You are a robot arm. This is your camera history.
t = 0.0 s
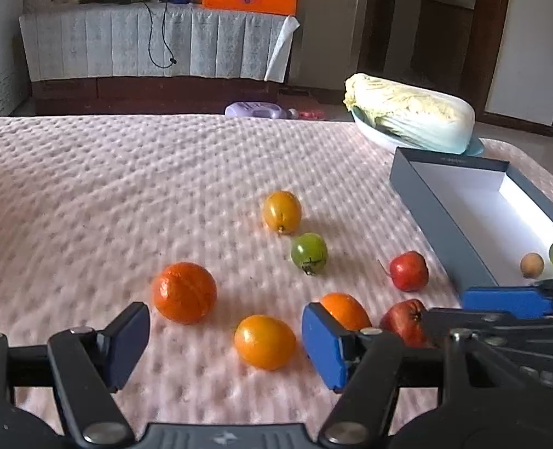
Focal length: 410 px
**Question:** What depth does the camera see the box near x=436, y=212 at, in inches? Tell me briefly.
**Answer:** Looks like 13.6 in.

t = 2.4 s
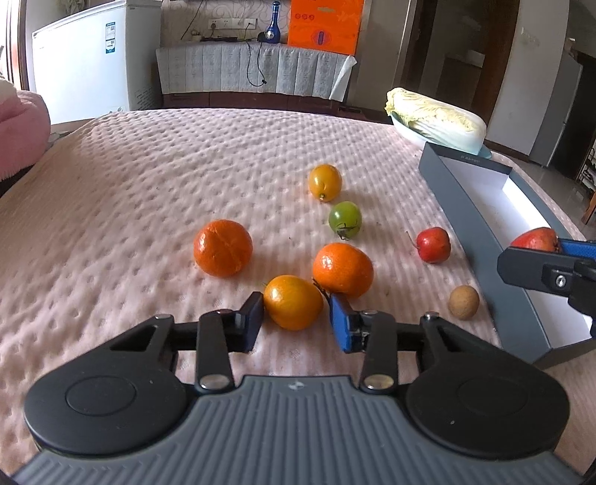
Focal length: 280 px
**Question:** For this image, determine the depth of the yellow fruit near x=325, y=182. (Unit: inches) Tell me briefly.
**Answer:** Somewhere near 9.9 in.

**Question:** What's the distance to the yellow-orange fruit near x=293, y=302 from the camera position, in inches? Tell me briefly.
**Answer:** 5.9 in.

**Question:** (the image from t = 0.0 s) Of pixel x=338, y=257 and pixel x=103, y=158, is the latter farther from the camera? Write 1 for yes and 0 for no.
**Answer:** 1

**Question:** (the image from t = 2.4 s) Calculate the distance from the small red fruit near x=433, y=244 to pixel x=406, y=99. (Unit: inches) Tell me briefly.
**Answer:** Roughly 13.8 in in a straight line.

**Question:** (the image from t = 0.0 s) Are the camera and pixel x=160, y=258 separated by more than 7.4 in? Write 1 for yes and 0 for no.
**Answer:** 1

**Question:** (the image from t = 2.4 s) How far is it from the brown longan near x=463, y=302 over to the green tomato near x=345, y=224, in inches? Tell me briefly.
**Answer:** Estimated: 4.3 in.

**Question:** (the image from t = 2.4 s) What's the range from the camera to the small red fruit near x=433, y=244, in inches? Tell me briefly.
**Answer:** About 8.1 in from the camera.

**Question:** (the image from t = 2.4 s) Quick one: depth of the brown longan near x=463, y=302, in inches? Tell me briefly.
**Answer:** About 6.6 in from the camera.

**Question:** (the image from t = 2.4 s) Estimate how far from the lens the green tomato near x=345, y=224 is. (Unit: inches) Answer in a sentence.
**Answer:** The depth is 8.6 in.

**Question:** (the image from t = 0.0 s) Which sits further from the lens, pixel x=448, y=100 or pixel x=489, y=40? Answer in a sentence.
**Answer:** My answer is pixel x=489, y=40.

